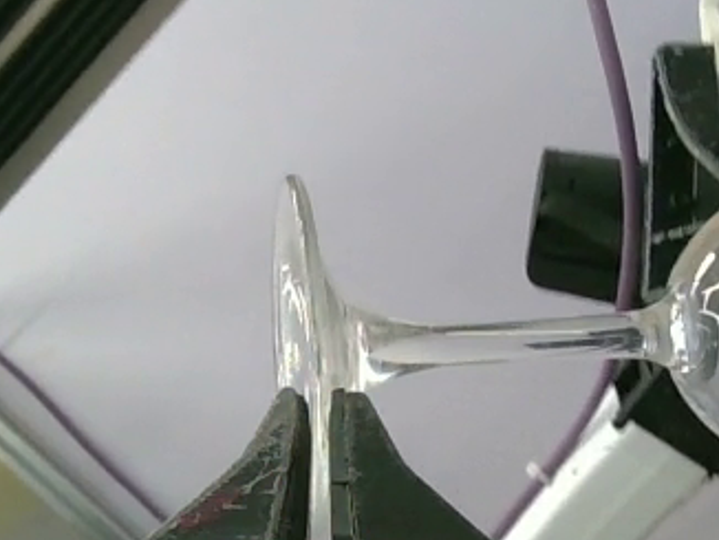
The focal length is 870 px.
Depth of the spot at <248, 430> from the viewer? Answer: ~81.6 cm
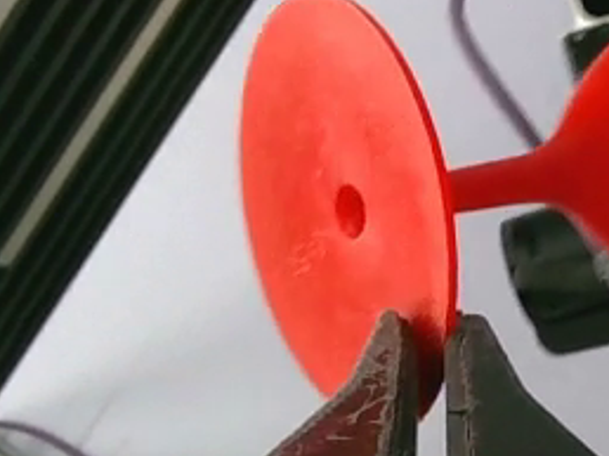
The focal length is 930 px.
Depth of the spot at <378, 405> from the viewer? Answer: ~10.2 cm
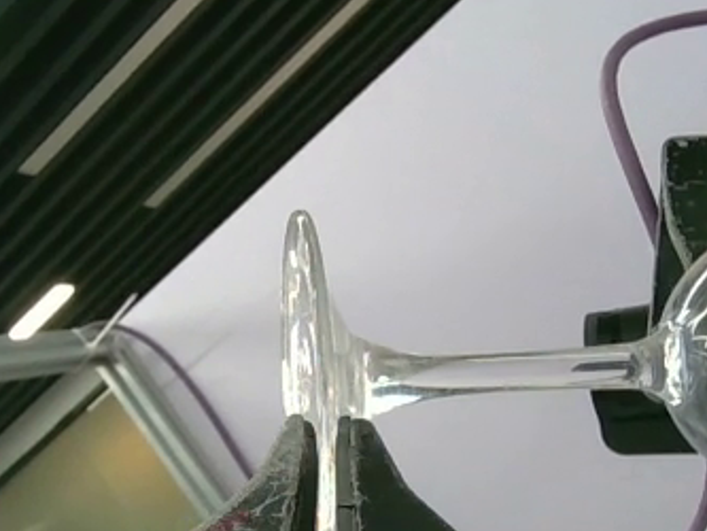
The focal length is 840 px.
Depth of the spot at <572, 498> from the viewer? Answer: ~71.9 cm
